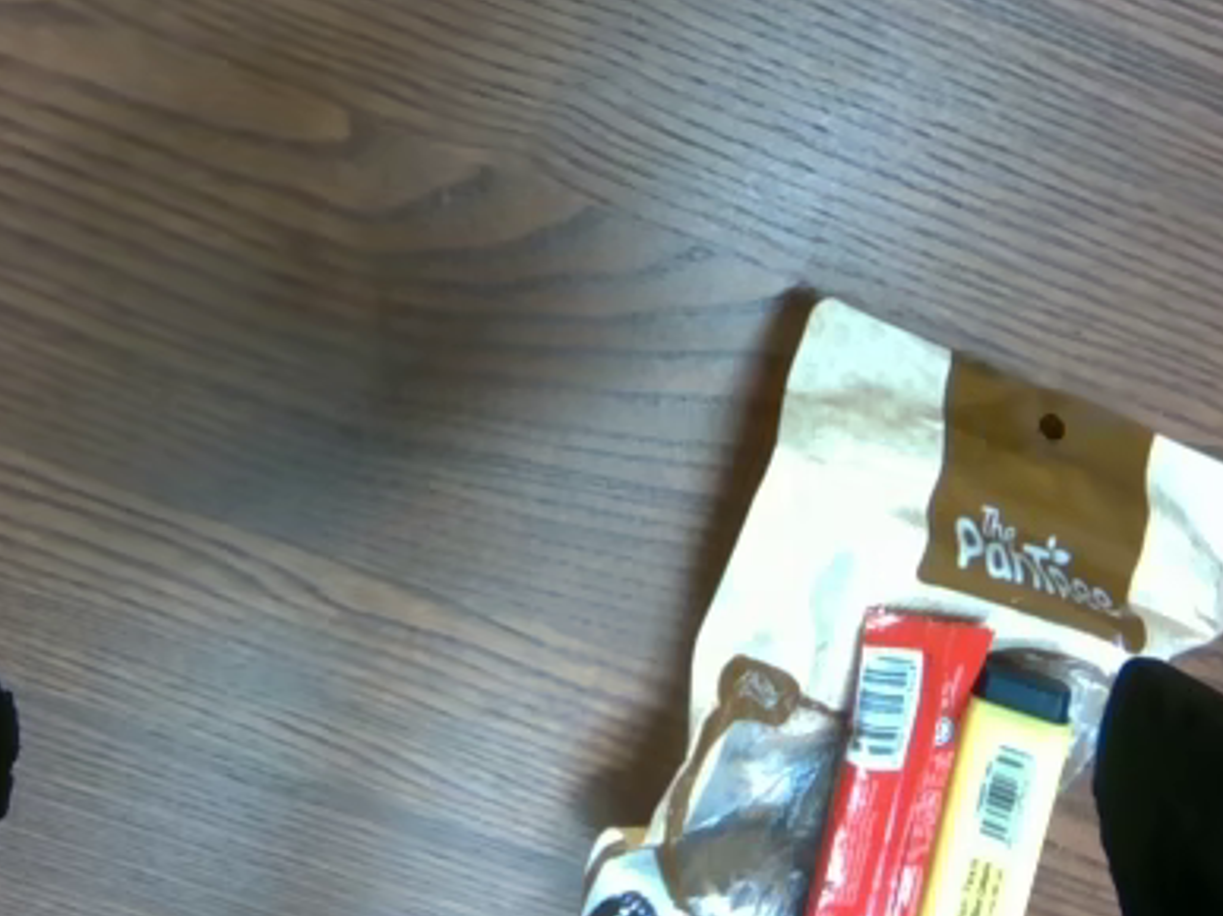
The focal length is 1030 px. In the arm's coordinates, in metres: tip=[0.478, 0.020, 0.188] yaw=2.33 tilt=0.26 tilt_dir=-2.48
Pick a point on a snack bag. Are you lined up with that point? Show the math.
Snack bag: at (968, 497)
Where the gripper would land: (511, 341)
Gap right in the image: about 0.117 m
Gap up in the image: about -0.034 m
Image right, in the arm's axes = (cos(yaw), sin(yaw)) = (cos(2.33), sin(2.33)) = (-0.688, 0.725)
Image up, in the arm's axes = (-sin(yaw), cos(yaw)) = (-0.725, -0.688)
Move = gap right * image right + gap up * image up = 0.117 * (-0.688, 0.725) + (-0.034) * (-0.725, -0.688) = (-0.056, 0.108) m
Target = tip + move = (0.478, 0.020) + (-0.056, 0.108) = (0.422, 0.128) m
Length of the move = sqrt((-0.056)^2 + 0.108^2) = 0.122 m
Lined up (within 0.02 m)? 0.122 >= 0.02, so no
